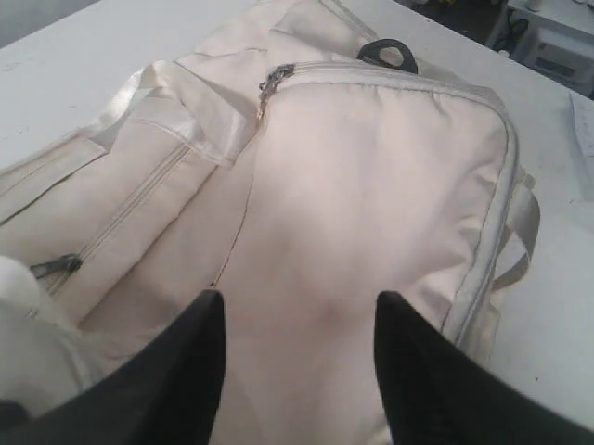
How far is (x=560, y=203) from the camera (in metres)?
0.48

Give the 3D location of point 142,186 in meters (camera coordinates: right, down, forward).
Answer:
(-0.128, -0.013, 0.385)

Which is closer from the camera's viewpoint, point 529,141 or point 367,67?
point 367,67

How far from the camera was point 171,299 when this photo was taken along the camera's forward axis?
351 mm

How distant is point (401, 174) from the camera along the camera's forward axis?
29.4cm

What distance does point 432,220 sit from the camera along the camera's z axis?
27.5 cm

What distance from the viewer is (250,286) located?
33.6 cm

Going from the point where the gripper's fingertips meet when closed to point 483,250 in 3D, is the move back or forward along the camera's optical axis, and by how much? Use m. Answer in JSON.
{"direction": "forward", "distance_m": 0.105}

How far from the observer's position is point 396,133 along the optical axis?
29.7cm

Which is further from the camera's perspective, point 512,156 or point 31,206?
point 31,206

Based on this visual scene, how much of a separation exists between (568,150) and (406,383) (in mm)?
528

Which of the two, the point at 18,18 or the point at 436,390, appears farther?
the point at 18,18

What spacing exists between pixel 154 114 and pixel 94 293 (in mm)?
171

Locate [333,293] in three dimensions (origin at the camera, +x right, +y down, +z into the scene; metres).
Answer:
(0.025, 0.061, 0.303)

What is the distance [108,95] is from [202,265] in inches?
9.60

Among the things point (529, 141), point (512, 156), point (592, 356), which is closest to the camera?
point (512, 156)

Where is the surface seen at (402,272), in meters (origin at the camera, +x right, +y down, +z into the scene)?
(0.066, 0.043, 0.281)

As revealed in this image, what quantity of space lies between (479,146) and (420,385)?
0.22 meters

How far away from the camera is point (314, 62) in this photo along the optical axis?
31.8 cm

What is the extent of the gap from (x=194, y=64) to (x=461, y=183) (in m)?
0.26

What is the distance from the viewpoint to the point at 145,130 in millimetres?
413

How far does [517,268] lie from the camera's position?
30.5 centimetres

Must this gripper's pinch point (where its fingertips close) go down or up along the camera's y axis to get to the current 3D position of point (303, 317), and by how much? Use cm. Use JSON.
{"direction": "down", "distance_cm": 4.8}

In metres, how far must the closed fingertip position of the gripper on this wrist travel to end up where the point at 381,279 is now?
0.18

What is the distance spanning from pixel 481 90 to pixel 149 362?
282mm

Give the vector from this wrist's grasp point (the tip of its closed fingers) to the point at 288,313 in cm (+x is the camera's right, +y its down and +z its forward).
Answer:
(-0.7, 4.7, 20.3)

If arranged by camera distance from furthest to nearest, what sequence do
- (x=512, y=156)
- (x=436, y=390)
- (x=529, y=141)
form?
(x=529, y=141) > (x=512, y=156) > (x=436, y=390)
